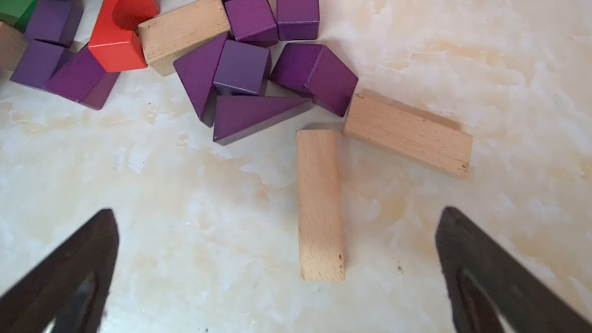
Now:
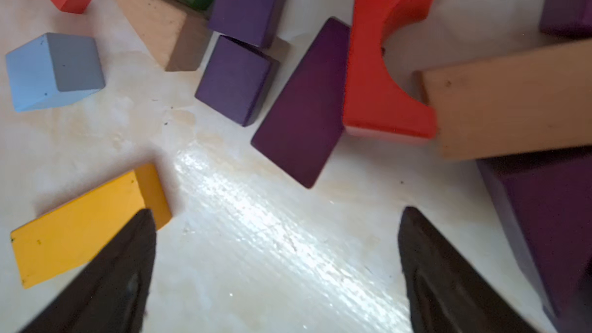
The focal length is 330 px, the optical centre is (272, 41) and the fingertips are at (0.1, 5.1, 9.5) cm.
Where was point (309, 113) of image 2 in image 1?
[84, 67]
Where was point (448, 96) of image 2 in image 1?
[148, 31]
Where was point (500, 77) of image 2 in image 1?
[171, 18]
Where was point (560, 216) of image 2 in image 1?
[197, 71]
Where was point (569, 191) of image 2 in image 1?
[200, 59]
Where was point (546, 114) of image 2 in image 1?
[190, 29]
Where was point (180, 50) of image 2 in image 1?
out of view
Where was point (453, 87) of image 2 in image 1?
[151, 27]
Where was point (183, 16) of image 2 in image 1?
out of view
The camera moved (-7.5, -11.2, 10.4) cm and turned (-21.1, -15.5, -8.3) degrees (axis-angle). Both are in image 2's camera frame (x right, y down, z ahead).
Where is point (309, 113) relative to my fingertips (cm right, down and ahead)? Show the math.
In image 1: (84, 67)
Lens distortion: small
Corrected for the turn = (84, 67) rotated by (21.1, 15.5, 8.3) degrees = (190, -74)
Shift in y = -74 - 113 = -187 px
Pixels from centre = -74 - 41 = -115 px
Depth = (focal length * move down - pixels from centre * move ahead) / shift = (330 * (-11.2) - (-115) * 10.4) / (-187) = (-3696 - (-1196)) / (-187) = -2500 / (-187) = 13.4 cm
Right of the camera ≈ 1.5 cm
Down from the camera ≈ 2.7 cm
Offset = (right, down, depth) - fingertips = (1.5, 2.7, 13.4) - (0.1, 5.1, 9.5) = (1.4, -2.4, 3.9) cm
Between the fingers? no
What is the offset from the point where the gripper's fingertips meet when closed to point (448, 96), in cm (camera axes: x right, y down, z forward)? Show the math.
In image 1: (148, 31)
Lens distortion: small
Corrected for the turn = (148, 31) rotated by (21.1, 15.5, 8.3) degrees = (249, -106)
Shift in y = -106 - 96 = -202 px
Pixels from centre = -106 - 41 = -147 px
Depth = (focal length * move down - pixels from centre * move ahead) / shift = (330 * (-11.2) - (-147) * 10.4) / (-202) = (-3696 - (-1528.8)) / (-202) = -2167.2 / (-202) = 10.7 cm
Right of the camera = (x - centre x) * depth / focal length = (448 - 272) * 10.7 / 330 = 5.7 cm
Down from the camera = (y - centre y) * depth / focal length = (96 - 41) * 10.7 / 330 = 1.8 cm
Offset = (right, down, depth) - fingertips = (5.7, 1.8, 10.7) - (0.1, 5.1, 9.5) = (5.6, -3.3, 1.2) cm
Between the fingers? no
